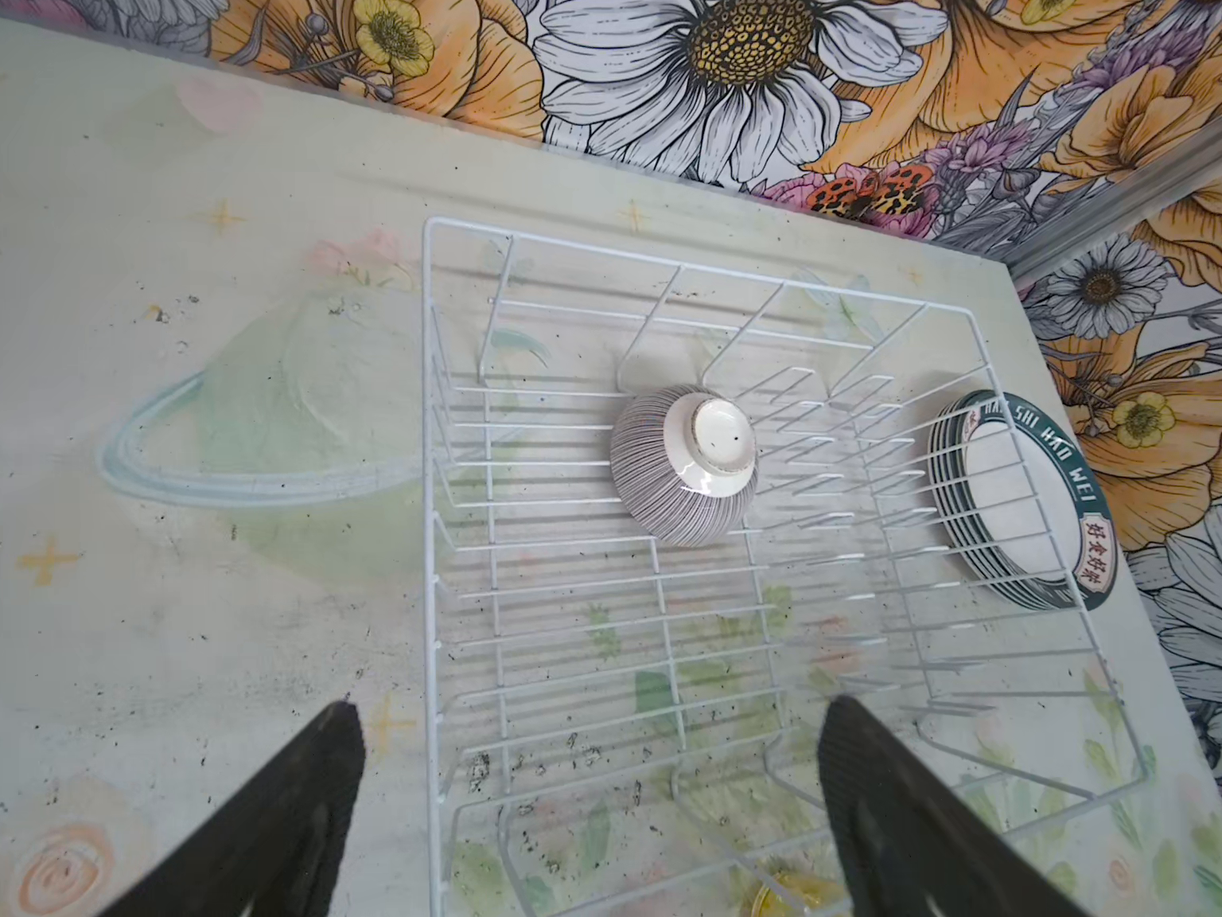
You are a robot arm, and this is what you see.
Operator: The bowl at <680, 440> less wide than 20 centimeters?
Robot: yep
